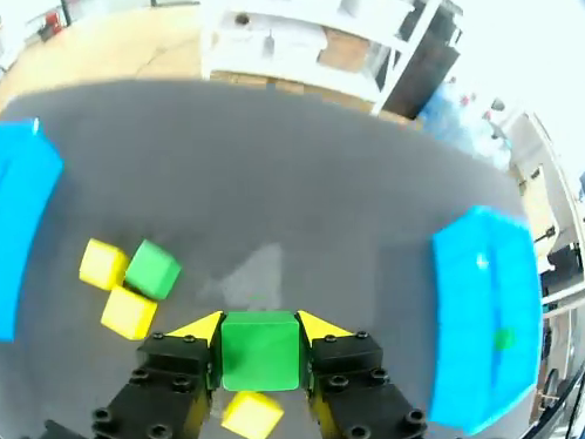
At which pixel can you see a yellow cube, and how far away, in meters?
[253,414], 0.132 meters

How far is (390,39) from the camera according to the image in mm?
954

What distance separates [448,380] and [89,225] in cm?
39.4

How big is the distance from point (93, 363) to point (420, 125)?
6.320 ft

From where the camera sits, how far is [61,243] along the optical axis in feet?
0.544

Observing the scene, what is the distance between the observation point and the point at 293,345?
0.307 feet

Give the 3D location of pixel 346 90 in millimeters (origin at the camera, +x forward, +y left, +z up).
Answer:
(1305, -331, 756)

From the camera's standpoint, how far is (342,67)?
130.1 centimetres

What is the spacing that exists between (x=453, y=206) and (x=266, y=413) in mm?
324

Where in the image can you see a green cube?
(260, 351)

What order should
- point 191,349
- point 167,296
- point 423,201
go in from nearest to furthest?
point 191,349 < point 167,296 < point 423,201

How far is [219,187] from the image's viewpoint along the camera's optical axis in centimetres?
22.6

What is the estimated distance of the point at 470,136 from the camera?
3.682ft

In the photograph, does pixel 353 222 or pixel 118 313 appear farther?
pixel 353 222

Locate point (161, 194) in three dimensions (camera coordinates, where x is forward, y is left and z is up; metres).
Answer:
(0.211, 0.123, 0.025)

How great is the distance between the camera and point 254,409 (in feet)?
0.441

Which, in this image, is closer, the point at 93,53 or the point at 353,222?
the point at 353,222

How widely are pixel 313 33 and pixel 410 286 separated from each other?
135.1 cm

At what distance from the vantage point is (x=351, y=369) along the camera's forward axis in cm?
7.2
